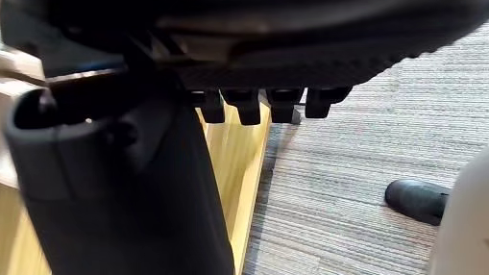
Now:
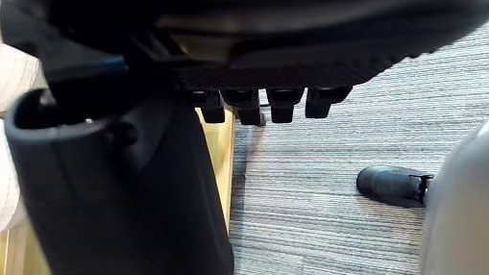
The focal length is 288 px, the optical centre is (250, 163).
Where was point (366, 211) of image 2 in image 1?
[391, 222]
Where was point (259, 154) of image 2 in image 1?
[290, 152]
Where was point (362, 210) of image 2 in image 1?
[387, 221]
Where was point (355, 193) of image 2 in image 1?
[382, 204]
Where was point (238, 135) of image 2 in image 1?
[272, 130]
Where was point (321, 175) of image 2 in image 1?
[349, 181]
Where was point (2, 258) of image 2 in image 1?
hidden
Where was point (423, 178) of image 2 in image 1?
hidden
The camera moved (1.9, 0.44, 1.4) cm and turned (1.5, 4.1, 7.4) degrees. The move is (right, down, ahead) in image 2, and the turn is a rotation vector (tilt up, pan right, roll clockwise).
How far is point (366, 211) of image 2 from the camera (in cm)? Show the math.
Match in image 1: (391, 222)
Lens distortion: small
Corrected for the turn = (391, 222) rotated by (-1.5, -4.1, -7.4) degrees = (374, 211)
Disparity in x = 374 - 366 = 8 px, too small to triangulate
Depth: about 53.7 cm
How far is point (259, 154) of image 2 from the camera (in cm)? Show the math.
Match in image 1: (290, 152)
Lens distortion: small
Corrected for the turn = (290, 152) rotated by (-1.5, -4.1, -7.4) degrees = (268, 156)
Disparity in x = 268 - 259 = 9 px, too small to triangulate
Depth: about 64.0 cm
